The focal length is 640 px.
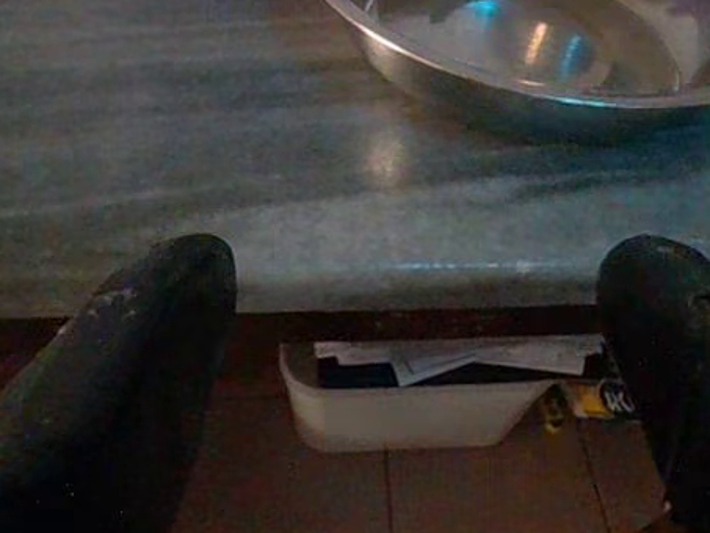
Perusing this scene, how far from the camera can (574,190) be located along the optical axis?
0.17 metres

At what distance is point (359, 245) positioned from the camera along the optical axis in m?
0.15

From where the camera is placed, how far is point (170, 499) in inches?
2.98

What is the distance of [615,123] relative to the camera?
15.8 centimetres

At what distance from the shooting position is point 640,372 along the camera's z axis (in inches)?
3.35

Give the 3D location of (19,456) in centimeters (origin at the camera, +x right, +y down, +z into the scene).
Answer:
(-2.9, 1.7, 5.8)

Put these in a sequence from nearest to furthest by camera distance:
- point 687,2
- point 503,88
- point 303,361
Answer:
point 503,88, point 687,2, point 303,361

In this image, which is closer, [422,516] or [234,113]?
[234,113]

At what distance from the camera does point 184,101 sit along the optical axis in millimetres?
181

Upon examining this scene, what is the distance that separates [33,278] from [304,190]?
0.07 metres

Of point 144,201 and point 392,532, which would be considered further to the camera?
point 392,532

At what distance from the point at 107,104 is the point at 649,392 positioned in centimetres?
15.8

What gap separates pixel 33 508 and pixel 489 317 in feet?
0.40

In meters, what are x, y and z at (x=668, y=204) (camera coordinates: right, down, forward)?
(0.083, -0.016, 0.164)

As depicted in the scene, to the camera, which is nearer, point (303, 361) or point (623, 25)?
point (623, 25)

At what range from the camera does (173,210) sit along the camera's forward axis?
0.16 meters

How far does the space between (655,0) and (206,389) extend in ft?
0.69

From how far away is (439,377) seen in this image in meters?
0.74

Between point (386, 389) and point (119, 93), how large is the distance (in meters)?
0.60

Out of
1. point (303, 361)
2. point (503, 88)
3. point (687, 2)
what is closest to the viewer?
point (503, 88)

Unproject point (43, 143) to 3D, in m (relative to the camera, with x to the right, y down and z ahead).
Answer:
(-0.083, -0.033, 0.170)

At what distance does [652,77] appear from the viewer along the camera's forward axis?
199 millimetres

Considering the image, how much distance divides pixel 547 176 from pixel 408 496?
0.72 meters
